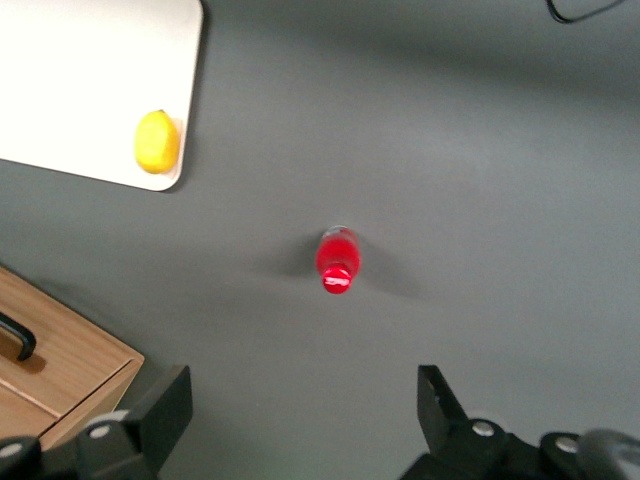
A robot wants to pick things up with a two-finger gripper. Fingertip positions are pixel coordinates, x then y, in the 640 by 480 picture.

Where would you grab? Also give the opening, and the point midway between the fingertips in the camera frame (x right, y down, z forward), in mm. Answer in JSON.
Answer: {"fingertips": [[159, 176], [165, 109]], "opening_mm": 90, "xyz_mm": [-221, -132, 521]}

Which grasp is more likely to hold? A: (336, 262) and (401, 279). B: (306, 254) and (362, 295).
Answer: B

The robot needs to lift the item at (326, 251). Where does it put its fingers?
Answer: [[314, 266], [362, 266]]

